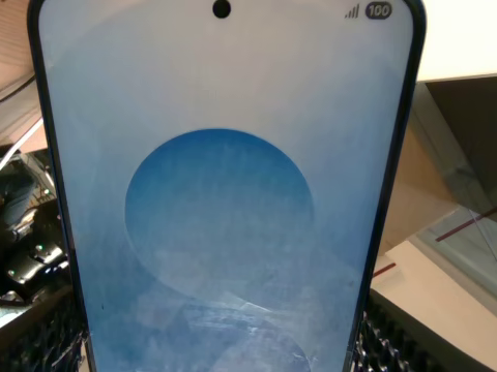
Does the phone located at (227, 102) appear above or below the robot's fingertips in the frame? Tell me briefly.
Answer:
In the frame, the phone located at (227, 102) is above the robot's fingertips.
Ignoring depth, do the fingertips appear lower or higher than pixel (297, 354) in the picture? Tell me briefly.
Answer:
In the picture, the fingertips appear higher than pixel (297, 354).
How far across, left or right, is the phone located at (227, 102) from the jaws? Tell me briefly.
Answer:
From here, 0.002 metres to the right.
